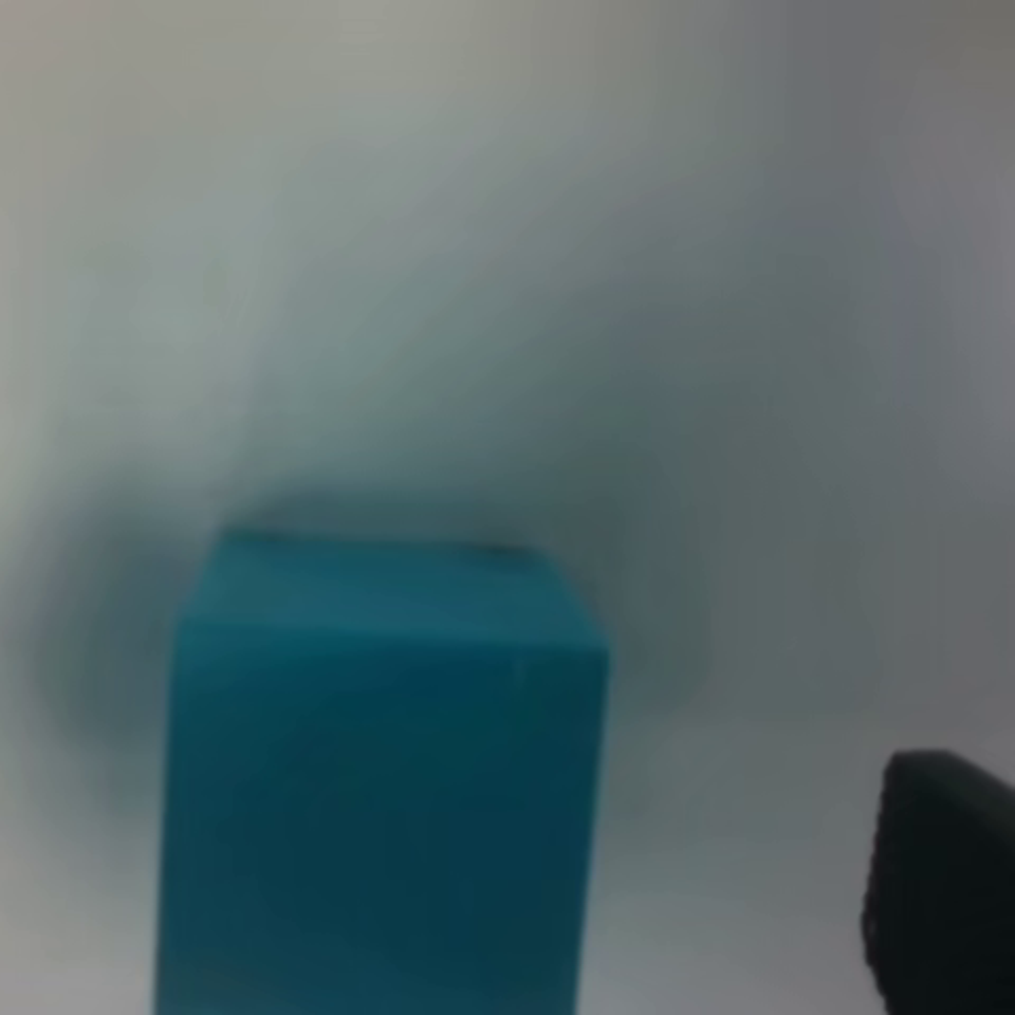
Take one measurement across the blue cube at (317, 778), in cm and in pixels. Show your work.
Actual size ≈ 3.8 cm
Edge pixels: (166, 770), (597, 795)
Size in pixels = √((597 - 166)² + (795 - 770)²) = 432 px
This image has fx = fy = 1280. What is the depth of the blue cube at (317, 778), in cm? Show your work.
Depth = focal length · actual size / size in pixels = 1280 · 3.8 / 432 = 11.3 cm
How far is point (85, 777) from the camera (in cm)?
15.6
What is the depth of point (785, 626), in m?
0.156
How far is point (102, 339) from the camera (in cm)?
14.7
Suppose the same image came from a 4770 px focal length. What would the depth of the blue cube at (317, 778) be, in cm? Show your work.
Depth = focal length · actual size / size in pixels = 4770 · 3.8 / 432 = 42.0 cm
